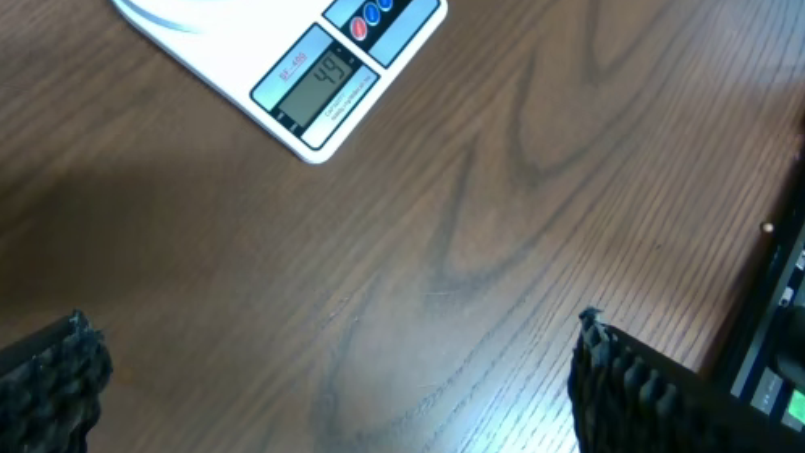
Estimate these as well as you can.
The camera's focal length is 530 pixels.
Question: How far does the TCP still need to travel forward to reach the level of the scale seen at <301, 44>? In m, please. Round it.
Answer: Looks like 0.26 meters.

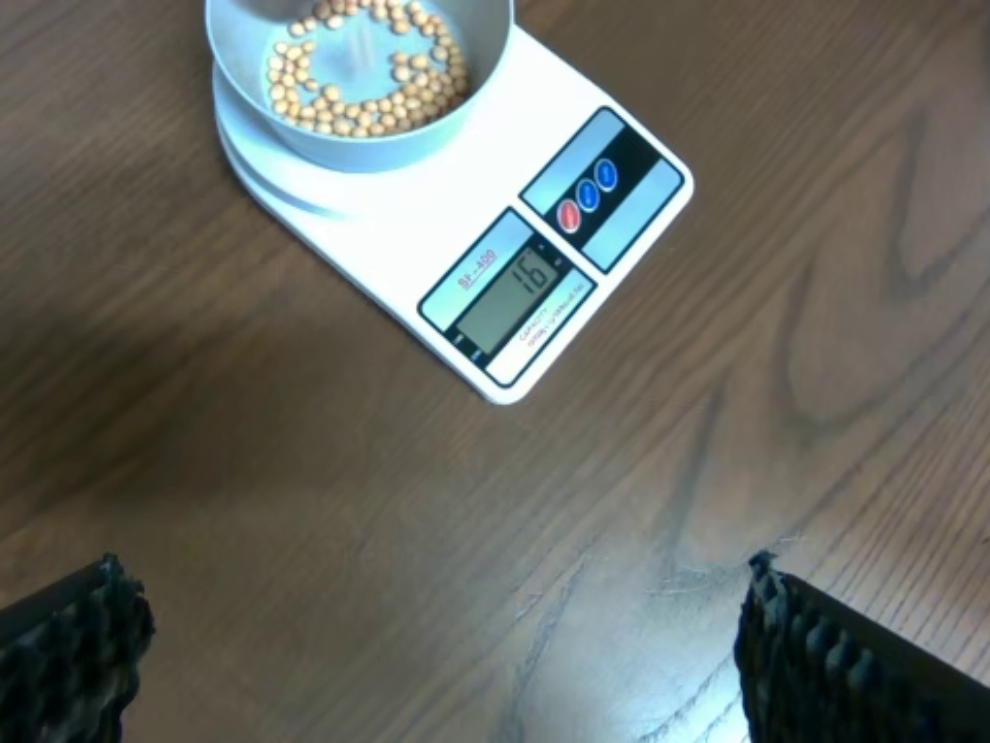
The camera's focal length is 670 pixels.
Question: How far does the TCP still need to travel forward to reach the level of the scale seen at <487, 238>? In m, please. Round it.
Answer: Looks like 0.23 meters.

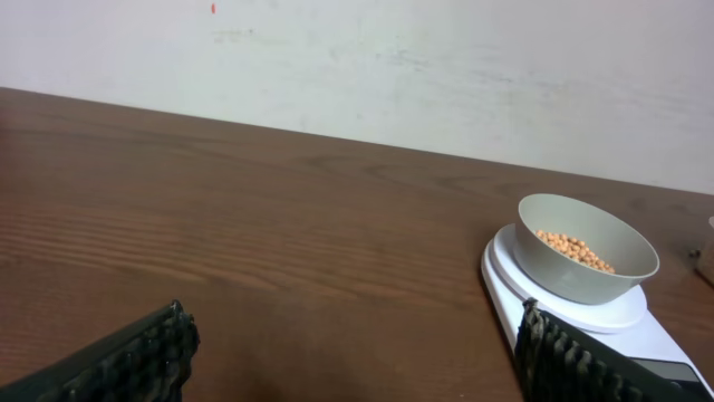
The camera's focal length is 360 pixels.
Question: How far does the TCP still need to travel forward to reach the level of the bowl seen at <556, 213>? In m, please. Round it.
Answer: Looks like 0.26 meters.

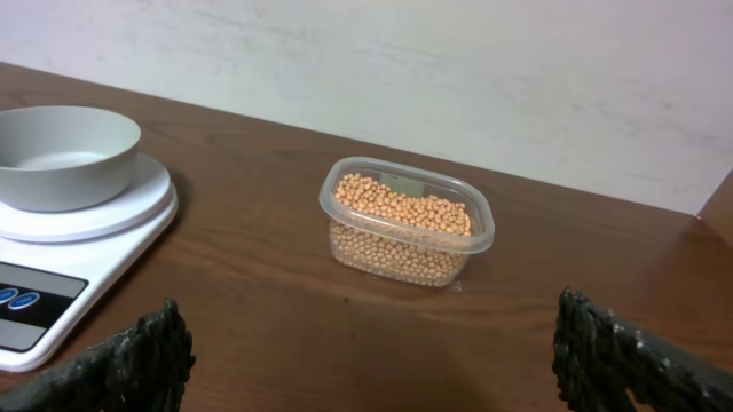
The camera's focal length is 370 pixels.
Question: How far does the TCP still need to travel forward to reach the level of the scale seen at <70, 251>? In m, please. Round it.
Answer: Looks like 0.17 meters.

